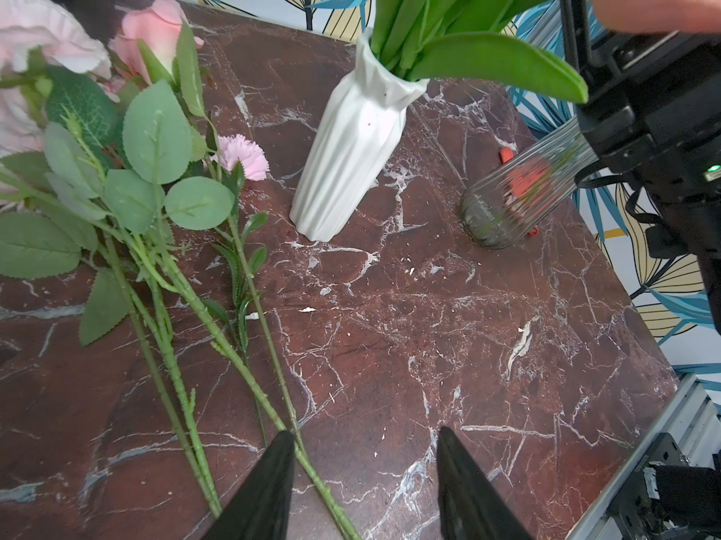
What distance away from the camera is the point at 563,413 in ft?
1.285

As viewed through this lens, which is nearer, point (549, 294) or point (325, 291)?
point (325, 291)

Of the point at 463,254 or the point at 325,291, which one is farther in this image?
the point at 463,254

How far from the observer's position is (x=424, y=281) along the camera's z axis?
1.242 feet

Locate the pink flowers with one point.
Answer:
[3,51]

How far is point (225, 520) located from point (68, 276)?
258 millimetres

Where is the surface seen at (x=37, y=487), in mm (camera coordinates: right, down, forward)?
(-194, 122, 184)

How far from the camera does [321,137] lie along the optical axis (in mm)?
237

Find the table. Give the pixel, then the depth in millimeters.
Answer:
(447, 327), 366 millimeters

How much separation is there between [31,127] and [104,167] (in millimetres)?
53

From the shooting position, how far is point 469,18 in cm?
14.3

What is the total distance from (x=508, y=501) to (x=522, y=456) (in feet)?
0.166

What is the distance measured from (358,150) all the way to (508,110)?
25.17 inches

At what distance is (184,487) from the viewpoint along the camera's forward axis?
0.694 feet

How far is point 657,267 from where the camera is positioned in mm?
599

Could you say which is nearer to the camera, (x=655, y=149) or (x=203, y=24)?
(x=655, y=149)

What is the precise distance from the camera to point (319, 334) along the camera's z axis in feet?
0.969

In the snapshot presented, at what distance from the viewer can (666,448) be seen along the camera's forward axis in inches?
17.23

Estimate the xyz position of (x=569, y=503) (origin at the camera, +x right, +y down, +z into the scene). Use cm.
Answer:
(23.7, 24.8, 34.0)
